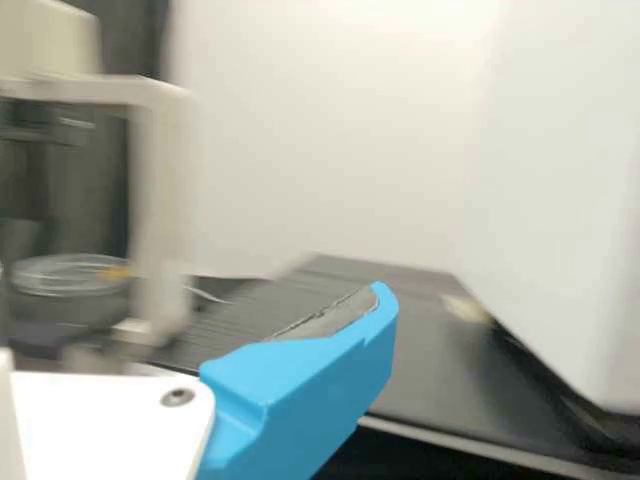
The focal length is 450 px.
What's the depth of the spot at pixel 111,97 in this frame? A rough figure will do.
=> 37 centimetres
What depth would a depth sensor at the camera report for the spot at pixel 452,361? A rough figure will do.
=> 42 centimetres
Check which of the spot at pixel 411,380 and the spot at pixel 633,404 is farther from the camera.
=> The spot at pixel 411,380
dist the spot at pixel 411,380 to the spot at pixel 111,97? A rough figure will do.
=> 34 centimetres
I want to know how far the spot at pixel 544,68 is from the camera. A rough figure will do.
=> 38 centimetres
Measure the spot at pixel 498,125 to the spot at pixel 633,404, straight line. A rough figure will do.
=> 31 centimetres
